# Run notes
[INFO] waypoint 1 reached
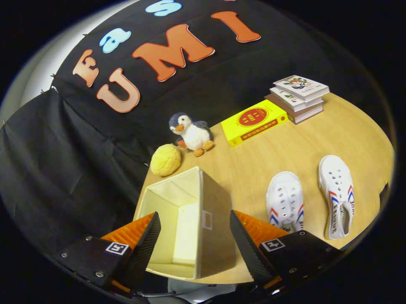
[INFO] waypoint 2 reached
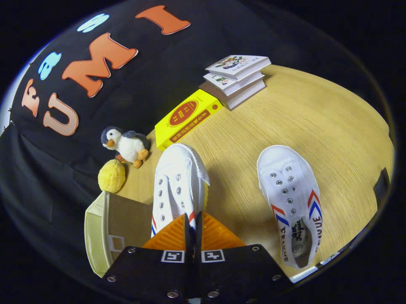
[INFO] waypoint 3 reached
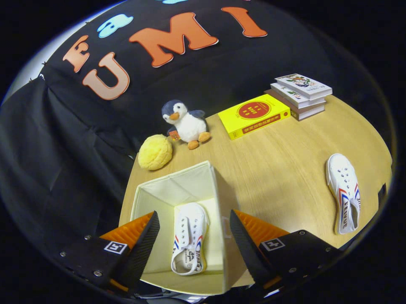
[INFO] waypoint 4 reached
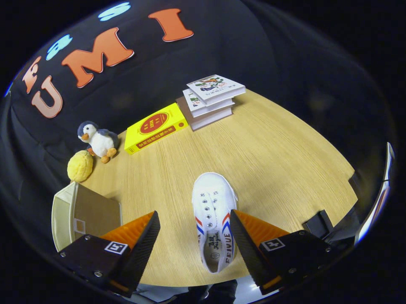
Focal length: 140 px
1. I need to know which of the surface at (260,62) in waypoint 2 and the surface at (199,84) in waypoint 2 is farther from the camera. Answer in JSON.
{"answer": "surface at (199,84) in waypoint 2"}
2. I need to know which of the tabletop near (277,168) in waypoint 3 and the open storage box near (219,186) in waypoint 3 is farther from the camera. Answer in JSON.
{"answer": "tabletop"}
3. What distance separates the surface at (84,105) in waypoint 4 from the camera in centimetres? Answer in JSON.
{"answer_cm": 51.7}
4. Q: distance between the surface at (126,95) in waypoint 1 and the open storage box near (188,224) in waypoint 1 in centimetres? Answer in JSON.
{"answer_cm": 85.5}
